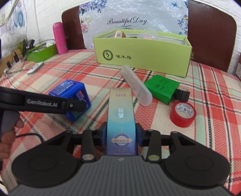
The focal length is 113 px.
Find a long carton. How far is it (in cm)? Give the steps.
Pixel: (121, 119)
Opposite edges: (107, 122), (134, 121)
Size in pixels = sqrt((134 - 107)^2 + (122 - 121)^2) = 27 px
Physical size: about 3.4 cm
Distance = focal length * physical size / size in pixels = 113 * 3.4 / 27 = 14.2 cm
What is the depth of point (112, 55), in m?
0.318
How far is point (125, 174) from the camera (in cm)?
4.4
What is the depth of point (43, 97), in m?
0.089
